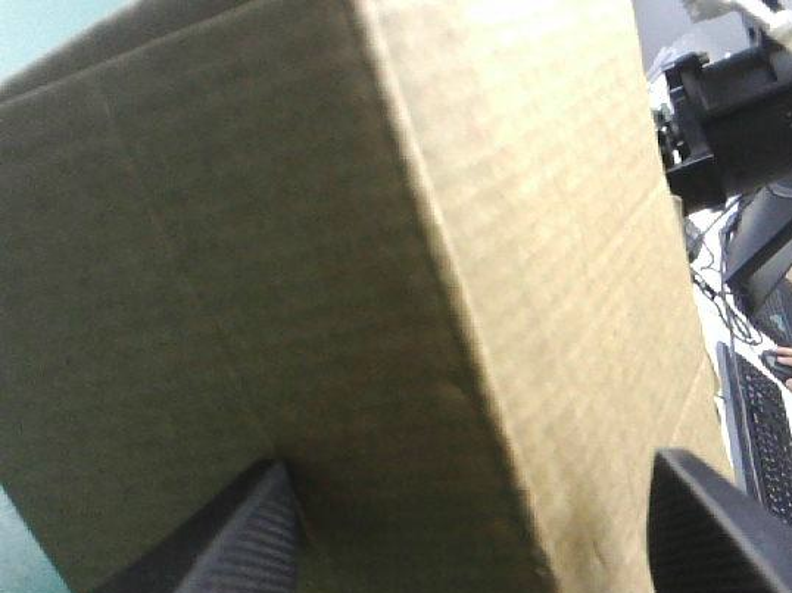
1. What's the image-vertical offset of the box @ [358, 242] from the gripper's line in the wrist camera? Reply in plain English.
Nudge it 48 mm up.
2. What distance separates the box from the camera? Reply in plain English.
It's 94 mm away.
3. Left of the end effector or right of it, where's the box? Reply in plain English.
For the box, it's left.
